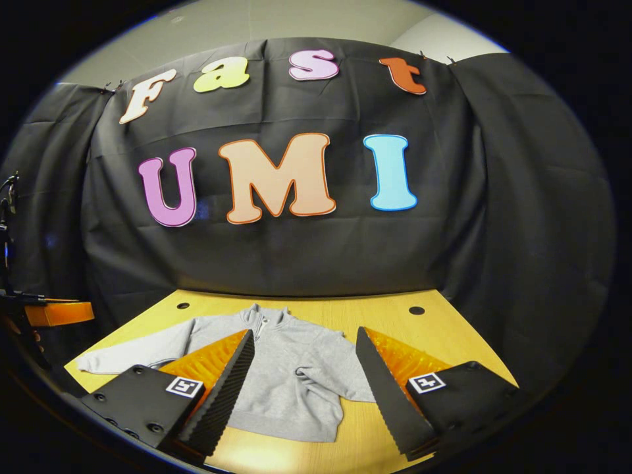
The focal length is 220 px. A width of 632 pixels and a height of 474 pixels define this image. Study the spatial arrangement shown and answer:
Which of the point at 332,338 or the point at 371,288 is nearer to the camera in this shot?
the point at 332,338

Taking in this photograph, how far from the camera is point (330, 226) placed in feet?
2.384

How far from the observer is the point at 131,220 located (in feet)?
2.097

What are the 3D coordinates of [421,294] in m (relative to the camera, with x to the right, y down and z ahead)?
(0.403, 0.244, 0.707)

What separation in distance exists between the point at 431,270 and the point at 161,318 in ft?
3.396

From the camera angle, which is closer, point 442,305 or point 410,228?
point 442,305

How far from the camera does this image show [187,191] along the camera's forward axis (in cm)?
65.4

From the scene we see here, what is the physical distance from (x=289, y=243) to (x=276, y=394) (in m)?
0.540

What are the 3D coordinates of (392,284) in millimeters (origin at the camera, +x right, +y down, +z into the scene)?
(289, 202, 744)

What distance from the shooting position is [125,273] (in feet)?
2.017

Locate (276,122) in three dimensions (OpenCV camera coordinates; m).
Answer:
(-0.137, -0.482, 0.664)

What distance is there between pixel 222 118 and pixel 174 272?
72.5 centimetres

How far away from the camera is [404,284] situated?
744 millimetres

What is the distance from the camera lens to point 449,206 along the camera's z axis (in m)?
0.715

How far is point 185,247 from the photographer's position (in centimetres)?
71.2

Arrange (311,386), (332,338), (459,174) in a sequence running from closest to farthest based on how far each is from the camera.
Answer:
(311,386) < (332,338) < (459,174)

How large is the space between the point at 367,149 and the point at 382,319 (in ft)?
2.157

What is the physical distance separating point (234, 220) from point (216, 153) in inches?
11.68

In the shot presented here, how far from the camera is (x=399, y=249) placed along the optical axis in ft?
2.397

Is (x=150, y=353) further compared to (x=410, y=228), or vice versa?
(x=410, y=228)

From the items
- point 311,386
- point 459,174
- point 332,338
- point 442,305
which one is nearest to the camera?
point 311,386

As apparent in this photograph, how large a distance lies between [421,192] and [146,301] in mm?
1261

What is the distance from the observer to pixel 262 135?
2.187 ft
